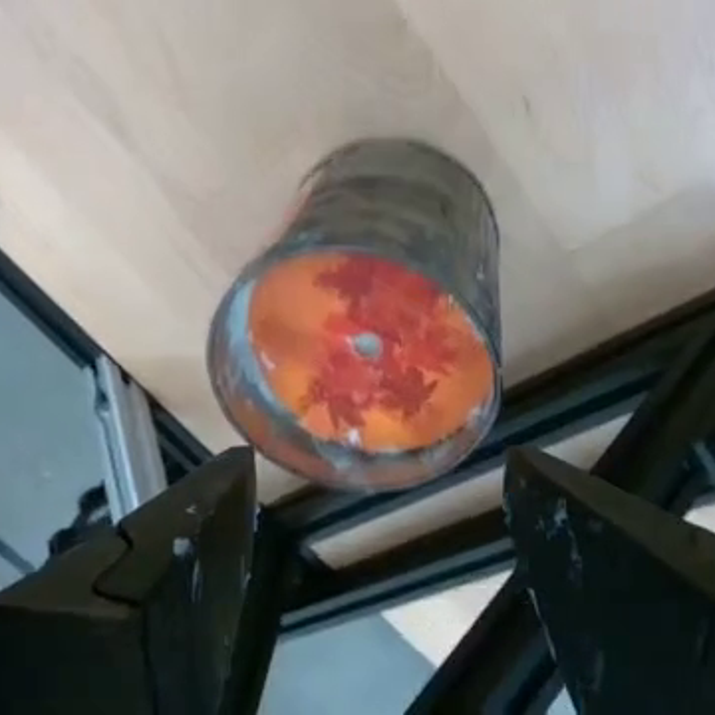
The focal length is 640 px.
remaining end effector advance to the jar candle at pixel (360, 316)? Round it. 0.05 m
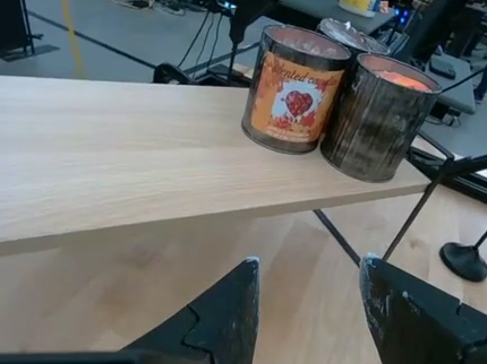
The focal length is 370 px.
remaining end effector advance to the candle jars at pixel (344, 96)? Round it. 0.22 m
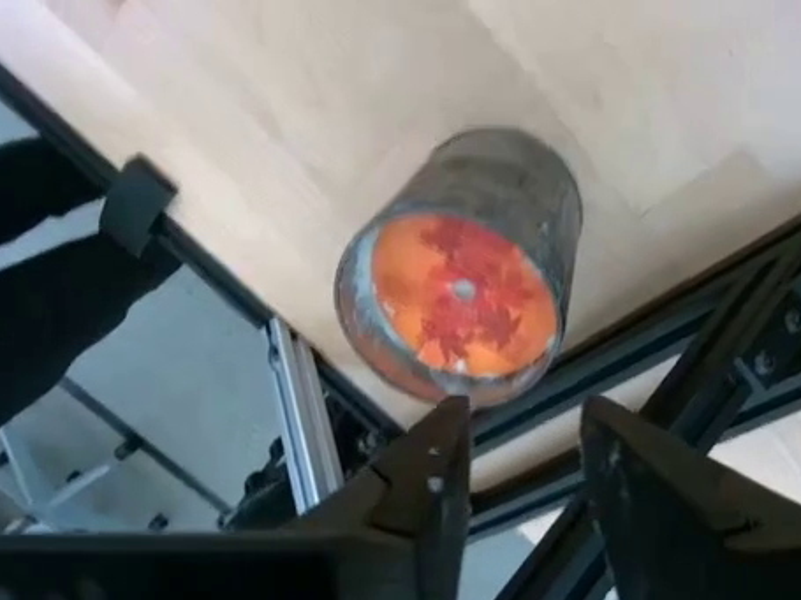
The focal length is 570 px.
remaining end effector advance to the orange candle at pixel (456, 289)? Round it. 0.08 m
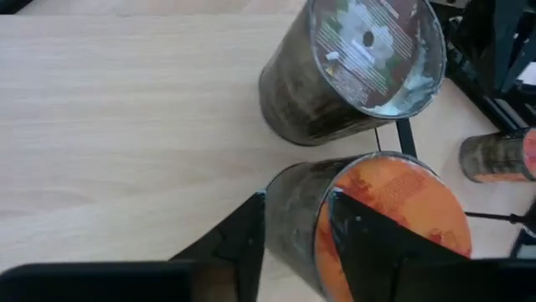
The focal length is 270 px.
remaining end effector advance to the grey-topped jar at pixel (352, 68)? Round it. 0.04 m
